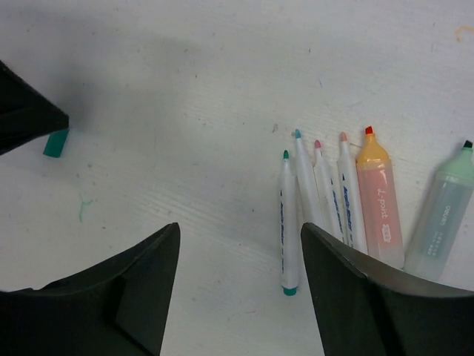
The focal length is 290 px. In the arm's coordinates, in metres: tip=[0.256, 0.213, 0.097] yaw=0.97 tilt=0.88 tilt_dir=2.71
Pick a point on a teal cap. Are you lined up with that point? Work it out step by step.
Teal cap: at (290, 292)
Going straight down, the gripper lands at: (263, 203)
Gap right in the picture ≈ 0.023 m
Gap up in the picture ≈ -0.068 m
Picture right, in the arm's axes = (cos(yaw), sin(yaw)) = (cos(0.97), sin(0.97)) = (0.565, 0.825)
Picture up, in the arm's axes = (-sin(yaw), cos(yaw)) = (-0.825, 0.565)
Move = gap right × picture right + gap up × picture up = 0.023 × (0.565, 0.825) + (-0.068) × (-0.825, 0.565) = (0.069, -0.019) m
Goal = tip + move = (0.256, 0.213) + (0.069, -0.019) = (0.325, 0.194) m
Distance to move = √(0.069² + (-0.019)²) = 0.072 m
Lined up (within 0.02 m)? 0.072 ≥ 0.02, so no
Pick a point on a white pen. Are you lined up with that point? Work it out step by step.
White pen: at (346, 162)
Going straight down, the gripper lands at: (263, 203)
Gap right in the picture ≈ 0.062 m
Gap up in the picture ≈ 0.032 m
Picture right, in the arm's axes = (cos(yaw), sin(yaw)) = (cos(0.97), sin(0.97)) = (0.565, 0.825)
Picture up, in the arm's axes = (-sin(yaw), cos(yaw)) = (-0.825, 0.565)
Move = gap right × picture right + gap up × picture up = 0.062 × (0.565, 0.825) + 0.032 × (-0.825, 0.565) = (0.009, 0.069) m
Goal = tip + move = (0.256, 0.213) + (0.009, 0.069) = (0.265, 0.282) m
Distance to move = √(0.009² + 0.069²) = 0.070 m
Lined up (within 0.02 m)? 0.070 ≥ 0.02, so no
